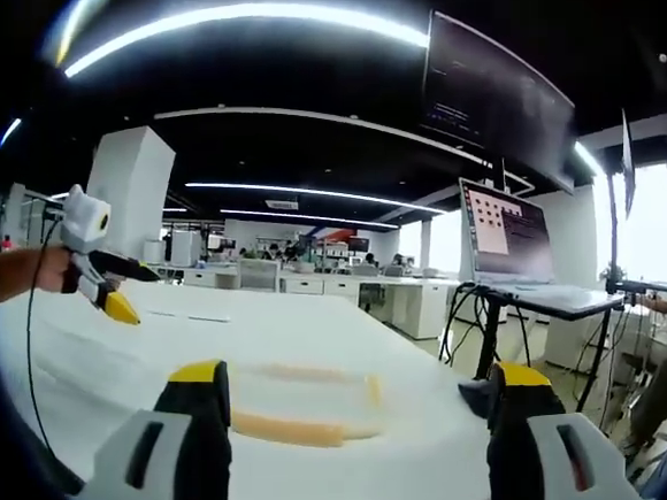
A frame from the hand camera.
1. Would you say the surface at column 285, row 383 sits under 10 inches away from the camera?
no
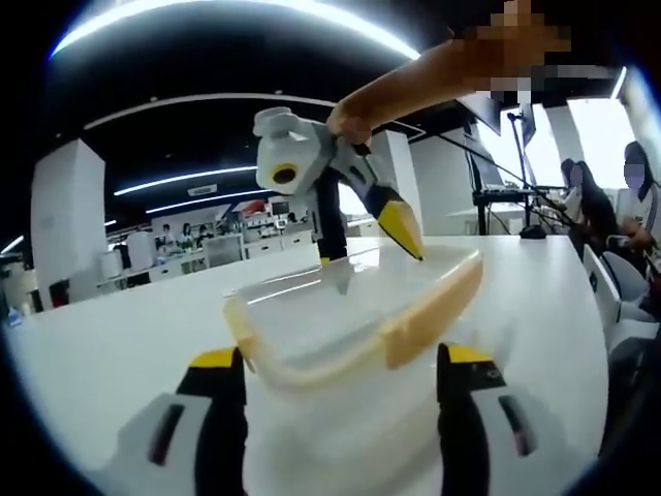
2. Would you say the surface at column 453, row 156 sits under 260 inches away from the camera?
yes
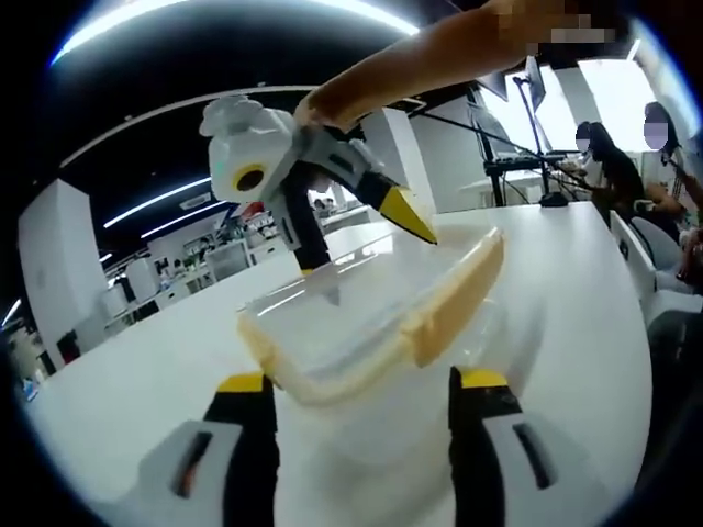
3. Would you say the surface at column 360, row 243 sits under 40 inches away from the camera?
yes
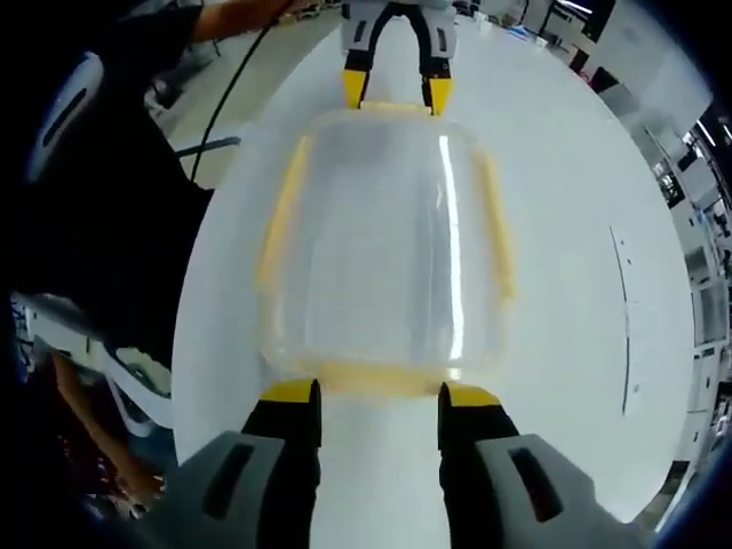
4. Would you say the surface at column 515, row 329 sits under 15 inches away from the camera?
yes
